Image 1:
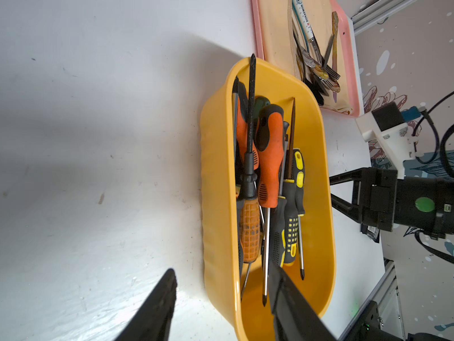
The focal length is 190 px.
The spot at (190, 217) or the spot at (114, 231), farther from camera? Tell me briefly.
the spot at (190, 217)

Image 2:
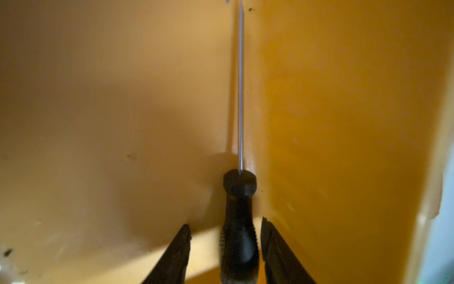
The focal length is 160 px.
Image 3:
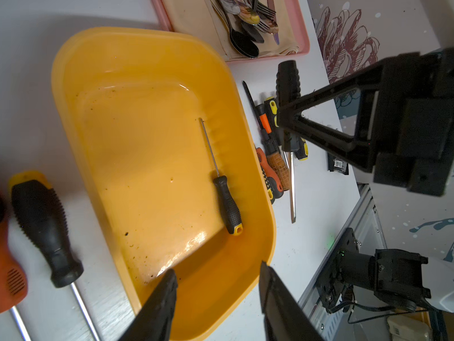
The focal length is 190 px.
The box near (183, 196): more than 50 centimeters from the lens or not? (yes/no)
No

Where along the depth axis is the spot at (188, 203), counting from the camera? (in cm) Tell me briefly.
22.9 centimeters.

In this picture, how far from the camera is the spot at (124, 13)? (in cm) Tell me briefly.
Looks like 20.5 centimeters.

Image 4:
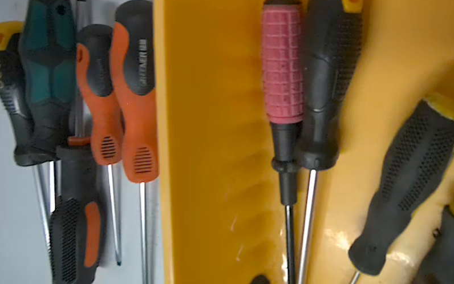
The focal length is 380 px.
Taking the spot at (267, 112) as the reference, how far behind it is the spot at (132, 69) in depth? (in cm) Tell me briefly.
Looks like 4.2 centimeters.

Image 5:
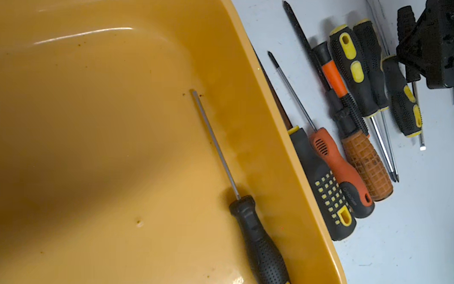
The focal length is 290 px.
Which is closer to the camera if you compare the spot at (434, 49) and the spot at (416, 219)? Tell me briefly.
The spot at (434, 49) is nearer the lens.

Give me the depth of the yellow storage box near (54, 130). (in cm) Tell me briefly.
About 17.9 centimeters.

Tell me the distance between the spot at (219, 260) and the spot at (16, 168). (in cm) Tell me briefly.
It comes to 12.1 centimeters.

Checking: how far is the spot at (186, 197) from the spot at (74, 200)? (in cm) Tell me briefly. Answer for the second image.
Straight line: 5.1 centimeters.

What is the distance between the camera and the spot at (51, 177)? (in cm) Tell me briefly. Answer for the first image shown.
It's roughly 12.8 centimeters from the lens.

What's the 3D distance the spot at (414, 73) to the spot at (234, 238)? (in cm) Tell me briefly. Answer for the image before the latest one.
I get 11.1 centimeters.

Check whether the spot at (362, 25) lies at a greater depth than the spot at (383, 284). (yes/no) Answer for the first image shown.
Yes

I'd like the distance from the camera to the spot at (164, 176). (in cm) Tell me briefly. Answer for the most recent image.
Close to 19.5 centimeters.

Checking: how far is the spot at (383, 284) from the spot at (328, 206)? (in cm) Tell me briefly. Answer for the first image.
~48.8 centimeters

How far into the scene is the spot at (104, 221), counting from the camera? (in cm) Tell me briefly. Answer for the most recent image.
I'd estimate 18.0 centimeters.

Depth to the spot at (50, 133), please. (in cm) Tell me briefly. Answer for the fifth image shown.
17.8 centimeters from the camera.

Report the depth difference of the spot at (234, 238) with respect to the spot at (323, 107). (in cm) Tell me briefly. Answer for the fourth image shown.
3.3 centimeters, approximately.

